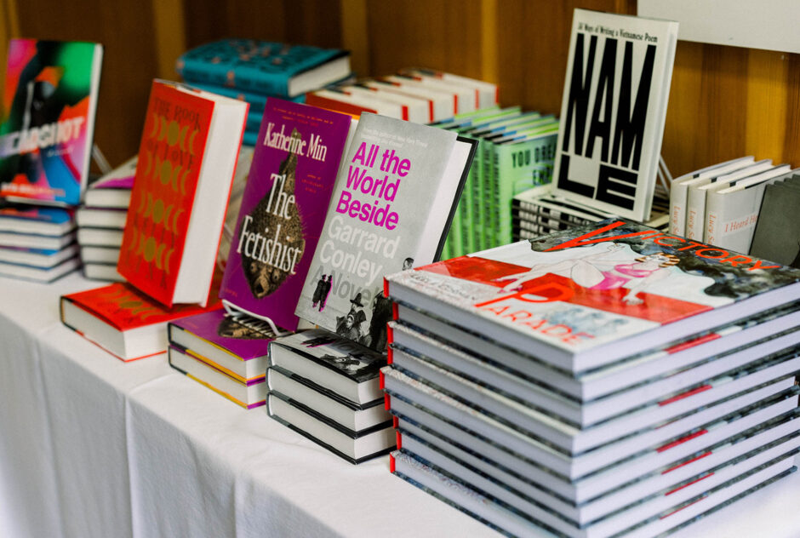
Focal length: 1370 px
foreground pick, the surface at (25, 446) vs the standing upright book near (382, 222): standing upright book near (382, 222)
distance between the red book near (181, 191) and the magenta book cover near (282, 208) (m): 0.14
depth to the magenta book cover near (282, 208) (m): 1.47
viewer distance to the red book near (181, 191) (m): 1.54
